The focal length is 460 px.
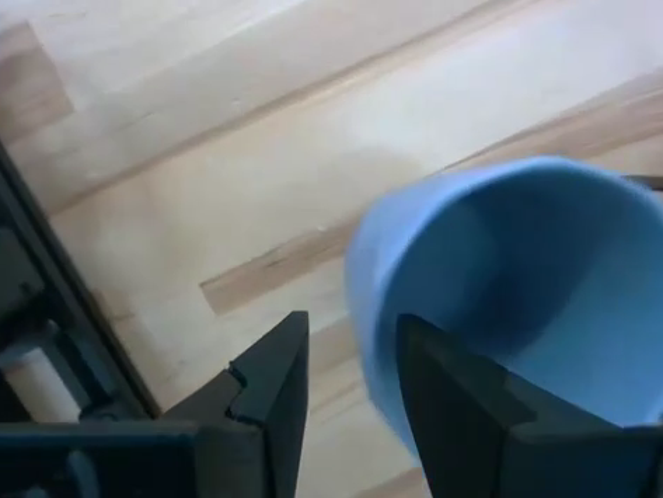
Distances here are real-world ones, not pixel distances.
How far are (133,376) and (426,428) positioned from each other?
0.165 meters

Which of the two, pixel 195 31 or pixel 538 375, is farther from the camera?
pixel 195 31

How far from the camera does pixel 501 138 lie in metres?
0.214

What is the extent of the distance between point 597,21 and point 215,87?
175 millimetres

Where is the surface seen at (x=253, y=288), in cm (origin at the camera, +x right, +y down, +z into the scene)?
(-3.7, 1.8, 21.2)

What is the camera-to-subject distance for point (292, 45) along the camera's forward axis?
0.195m

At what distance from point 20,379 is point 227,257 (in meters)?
0.114

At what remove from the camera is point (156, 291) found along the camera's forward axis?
20.7 cm

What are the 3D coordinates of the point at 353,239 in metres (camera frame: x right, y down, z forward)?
(0.010, -0.005, 0.211)

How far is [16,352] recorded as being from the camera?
0.178m

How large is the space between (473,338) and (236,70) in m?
0.147

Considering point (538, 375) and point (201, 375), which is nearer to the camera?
point (538, 375)

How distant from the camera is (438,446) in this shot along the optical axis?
0.081m

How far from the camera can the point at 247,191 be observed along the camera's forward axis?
0.670ft

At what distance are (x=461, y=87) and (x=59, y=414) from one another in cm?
24.4

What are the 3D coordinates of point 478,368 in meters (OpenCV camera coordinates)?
(0.025, 0.020, 0.077)

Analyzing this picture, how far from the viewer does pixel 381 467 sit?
235 mm

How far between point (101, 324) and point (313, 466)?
12.6 cm

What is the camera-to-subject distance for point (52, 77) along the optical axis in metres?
0.185

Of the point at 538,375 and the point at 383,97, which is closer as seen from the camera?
the point at 538,375

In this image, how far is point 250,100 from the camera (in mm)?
197
